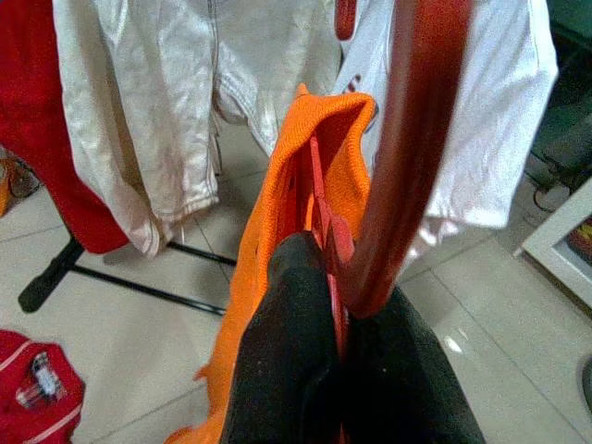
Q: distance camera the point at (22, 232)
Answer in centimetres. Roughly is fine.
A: Estimated at 91 centimetres.
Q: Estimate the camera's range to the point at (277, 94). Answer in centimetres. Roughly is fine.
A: 57 centimetres, roughly.
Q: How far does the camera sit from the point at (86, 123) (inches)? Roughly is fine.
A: Its depth is about 17 inches.
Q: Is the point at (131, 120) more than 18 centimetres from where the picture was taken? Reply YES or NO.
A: YES
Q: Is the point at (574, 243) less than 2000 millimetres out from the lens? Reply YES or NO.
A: YES
